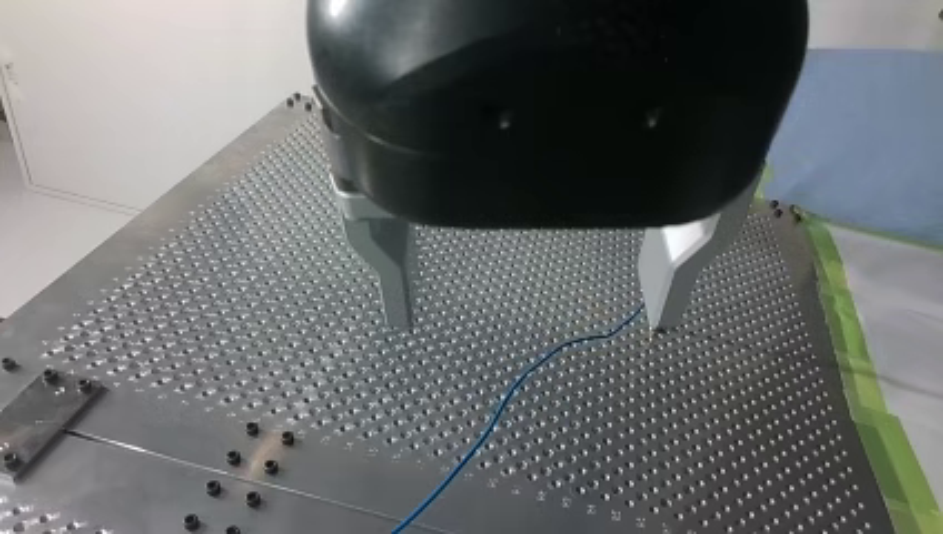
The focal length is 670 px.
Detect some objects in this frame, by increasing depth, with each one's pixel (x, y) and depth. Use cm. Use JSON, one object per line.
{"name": "metal bracket plate", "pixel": [38, 414], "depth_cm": 51.8}
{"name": "green tape", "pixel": [906, 490], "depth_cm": 60.3}
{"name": "blue cloth", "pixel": [859, 143], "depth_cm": 123.8}

